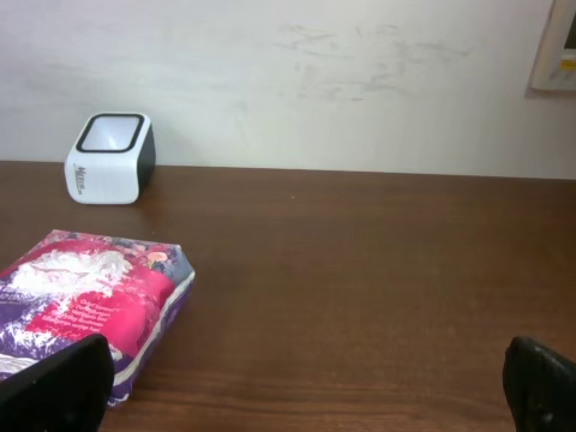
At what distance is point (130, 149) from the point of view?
51.0 centimetres

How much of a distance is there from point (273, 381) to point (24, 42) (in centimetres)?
57.9

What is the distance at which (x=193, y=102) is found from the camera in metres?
0.588

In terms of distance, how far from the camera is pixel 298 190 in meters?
0.565

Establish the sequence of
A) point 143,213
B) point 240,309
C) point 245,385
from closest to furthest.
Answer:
point 245,385 < point 240,309 < point 143,213

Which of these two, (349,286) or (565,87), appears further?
(565,87)

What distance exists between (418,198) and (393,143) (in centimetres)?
10.8

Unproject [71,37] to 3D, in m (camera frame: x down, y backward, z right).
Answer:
(-0.249, -0.550, -0.301)

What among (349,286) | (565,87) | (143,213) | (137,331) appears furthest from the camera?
(565,87)

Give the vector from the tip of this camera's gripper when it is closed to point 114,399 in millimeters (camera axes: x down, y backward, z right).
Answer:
(80, -153, -112)

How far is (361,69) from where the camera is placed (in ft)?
1.816

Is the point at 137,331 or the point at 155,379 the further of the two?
the point at 155,379

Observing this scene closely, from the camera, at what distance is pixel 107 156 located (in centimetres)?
49.6

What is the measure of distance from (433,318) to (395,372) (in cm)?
7.5

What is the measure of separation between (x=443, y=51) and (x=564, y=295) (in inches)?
14.05

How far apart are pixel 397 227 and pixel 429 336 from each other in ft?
0.583

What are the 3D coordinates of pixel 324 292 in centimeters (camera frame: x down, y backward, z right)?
(7.3, -37.1, 3.5)

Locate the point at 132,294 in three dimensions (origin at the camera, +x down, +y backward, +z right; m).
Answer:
(0.054, -0.273, -0.107)

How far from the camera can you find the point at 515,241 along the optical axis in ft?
1.487

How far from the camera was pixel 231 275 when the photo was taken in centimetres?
39.2

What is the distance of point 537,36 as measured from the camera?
0.522 m

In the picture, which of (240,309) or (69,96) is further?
(69,96)

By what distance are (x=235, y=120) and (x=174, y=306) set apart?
0.375 meters

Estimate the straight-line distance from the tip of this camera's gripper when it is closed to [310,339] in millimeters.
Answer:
235

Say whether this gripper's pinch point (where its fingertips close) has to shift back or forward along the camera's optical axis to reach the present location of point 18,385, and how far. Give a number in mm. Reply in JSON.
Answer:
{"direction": "back", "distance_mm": 25}

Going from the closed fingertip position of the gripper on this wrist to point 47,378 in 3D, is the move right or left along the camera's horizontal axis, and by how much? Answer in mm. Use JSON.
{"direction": "left", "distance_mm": 49}

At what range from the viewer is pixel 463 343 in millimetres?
315
